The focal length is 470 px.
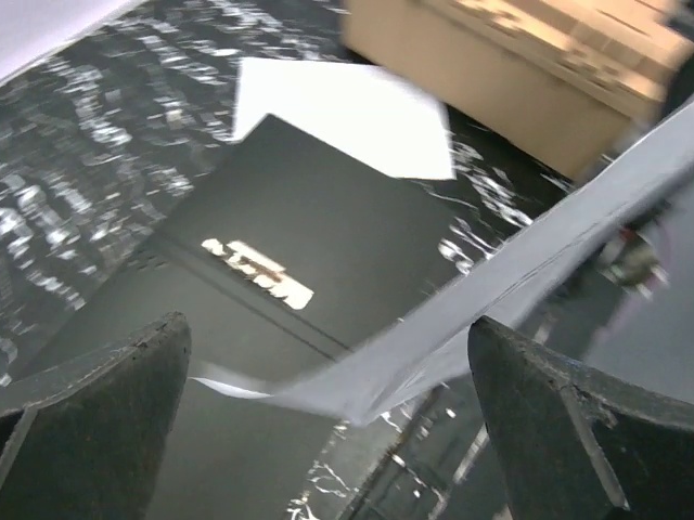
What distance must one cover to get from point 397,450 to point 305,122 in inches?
17.47

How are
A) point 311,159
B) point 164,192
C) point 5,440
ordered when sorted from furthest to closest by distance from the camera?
1. point 311,159
2. point 164,192
3. point 5,440

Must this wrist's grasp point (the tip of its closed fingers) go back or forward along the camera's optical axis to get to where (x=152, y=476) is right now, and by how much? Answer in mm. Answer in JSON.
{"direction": "back", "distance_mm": 32}

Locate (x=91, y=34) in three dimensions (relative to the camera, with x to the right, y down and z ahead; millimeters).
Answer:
(-387, -343, 697)

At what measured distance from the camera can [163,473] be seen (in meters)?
0.448

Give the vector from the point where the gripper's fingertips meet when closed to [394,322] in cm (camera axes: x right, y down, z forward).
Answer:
(6.0, 5.3, 39.5)

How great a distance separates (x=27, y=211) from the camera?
556 millimetres

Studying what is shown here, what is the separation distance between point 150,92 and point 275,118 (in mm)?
184

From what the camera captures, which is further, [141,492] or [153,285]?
[153,285]

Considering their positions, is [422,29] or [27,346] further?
[422,29]

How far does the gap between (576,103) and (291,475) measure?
527 mm

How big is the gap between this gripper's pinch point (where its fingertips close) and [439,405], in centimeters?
40.2

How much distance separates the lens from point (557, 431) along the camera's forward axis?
0.091 meters

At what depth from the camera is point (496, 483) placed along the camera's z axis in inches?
18.89

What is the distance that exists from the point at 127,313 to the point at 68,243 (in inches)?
4.77

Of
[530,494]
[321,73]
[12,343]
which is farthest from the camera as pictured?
[321,73]

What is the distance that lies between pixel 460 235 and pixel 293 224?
0.215 m

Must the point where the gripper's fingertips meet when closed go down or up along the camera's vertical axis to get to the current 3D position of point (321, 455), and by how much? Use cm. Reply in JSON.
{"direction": "down", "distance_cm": 18.0}

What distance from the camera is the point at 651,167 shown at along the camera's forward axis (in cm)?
19.5

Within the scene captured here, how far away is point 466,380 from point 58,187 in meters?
0.547

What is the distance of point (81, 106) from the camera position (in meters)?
0.635

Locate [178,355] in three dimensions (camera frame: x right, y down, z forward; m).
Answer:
(-0.050, 0.029, 0.138)

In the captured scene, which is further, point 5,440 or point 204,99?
point 204,99

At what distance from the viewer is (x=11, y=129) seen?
606 millimetres

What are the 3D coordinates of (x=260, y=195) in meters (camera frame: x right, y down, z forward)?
(-0.111, -0.083, 0.600)

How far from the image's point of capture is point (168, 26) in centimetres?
72.2

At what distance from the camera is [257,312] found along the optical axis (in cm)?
53.1
